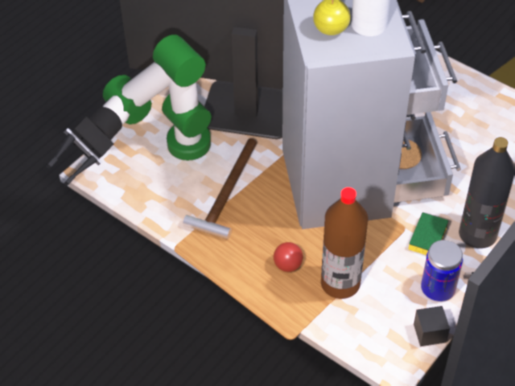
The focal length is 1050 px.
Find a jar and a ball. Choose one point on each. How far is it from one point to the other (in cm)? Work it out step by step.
Jar: pixel (442, 270), depth ≈ 219.2 cm
Ball: pixel (288, 256), depth ≈ 228.2 cm
Difference across the image ≈ 31.9 cm
Depth difference = 228.2 − 219.2 = 9.0 cm
Distance = √(difference across the image² + depth difference²) = √(31.9² + 9.0²) = 33.1 cm
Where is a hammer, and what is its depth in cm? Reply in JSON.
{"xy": [222, 198], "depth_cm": 243.3}
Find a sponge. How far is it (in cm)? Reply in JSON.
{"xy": [427, 232], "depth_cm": 236.5}
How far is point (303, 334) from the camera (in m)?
2.234
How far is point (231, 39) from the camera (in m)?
2.465
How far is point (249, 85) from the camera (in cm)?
253.3
